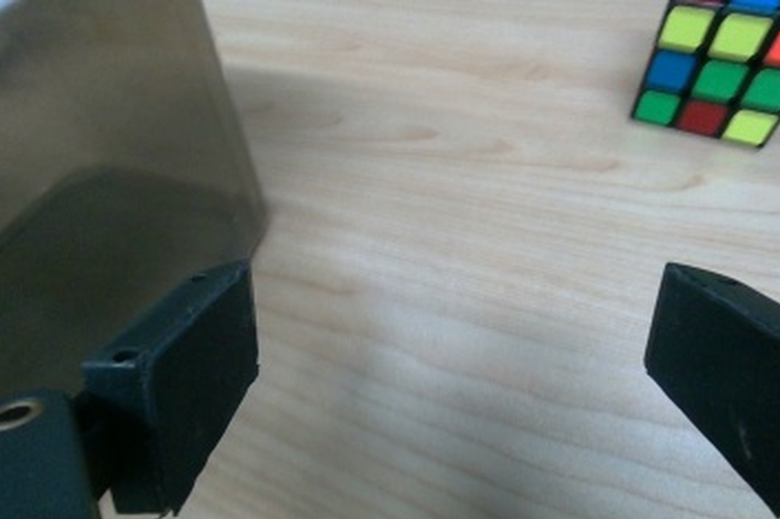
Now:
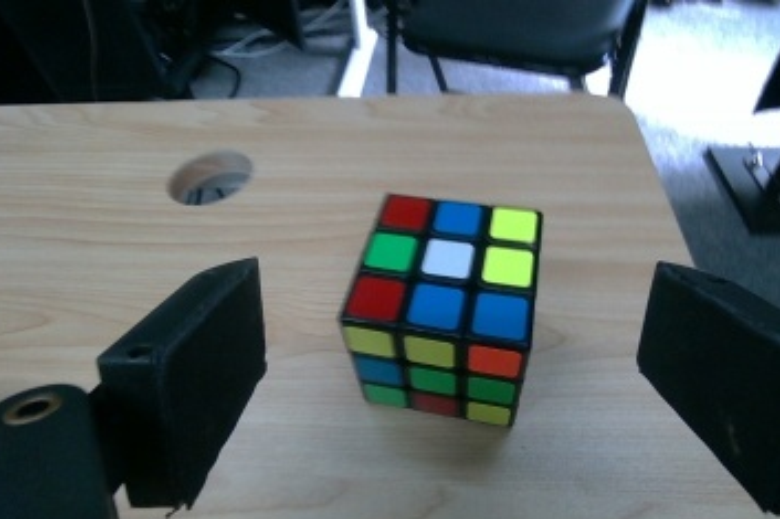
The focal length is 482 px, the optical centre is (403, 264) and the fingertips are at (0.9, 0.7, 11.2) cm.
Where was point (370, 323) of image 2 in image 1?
[697, 5]
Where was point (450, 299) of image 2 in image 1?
out of view
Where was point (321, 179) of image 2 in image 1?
out of view
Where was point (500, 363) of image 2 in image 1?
out of view
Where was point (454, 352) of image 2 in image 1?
[766, 31]
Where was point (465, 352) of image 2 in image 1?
[777, 31]
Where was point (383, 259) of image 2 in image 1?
out of view
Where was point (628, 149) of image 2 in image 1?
out of view
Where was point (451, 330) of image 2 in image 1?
[773, 8]
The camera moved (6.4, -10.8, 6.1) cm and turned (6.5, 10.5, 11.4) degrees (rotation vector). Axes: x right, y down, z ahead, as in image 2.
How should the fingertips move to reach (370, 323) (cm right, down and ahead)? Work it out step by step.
Match in image 1: (697, 5)
Lens distortion: small
With the camera's turn undone = (697, 5) rotated by (-6.5, -10.5, -11.4) degrees = (532, 51)
Parallax in y = 51 - 323 = -272 px
Pixels from centre = 51 - 264 = -213 px
Depth = (focal length * move down - pixels from centre * move ahead) / parallax = (482 * (-10.8) - (-213) * 6.1) / (-272) = (-5205.6 - (-1299.3)) / (-272) = -3906.3 / (-272) = 14.4 cm
Right of the camera = (x - centre x) * depth / focal length = (370 - 403) * 14.4 / 482 = -1.0 cm
Down from the camera = (y - centre y) * depth / focal length = (323 - 264) * 14.4 / 482 = 1.8 cm
Offset = (right, down, depth) - fingertips = (-1.0, 1.8, 14.4) - (0.9, 0.7, 11.2) = (-1.9, 1.1, 3.2) cm
Between the fingers? no
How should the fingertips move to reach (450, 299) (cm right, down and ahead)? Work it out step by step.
Match in image 1: out of view, so can't triangulate
Depth by eye ~ 14.2 cm
Right of the camera = (x - centre x) * depth / focal length = (450 - 403) * 14.2 / 482 = 1.4 cm
Down from the camera = (y - centre y) * depth / focal length = (299 - 264) * 14.2 / 482 = 1.0 cm
Offset = (right, down, depth) - fingertips = (1.4, 1.0, 14.2) - (0.9, 0.7, 11.2) = (0.5, 0.3, 3.0) cm
Between the fingers? no
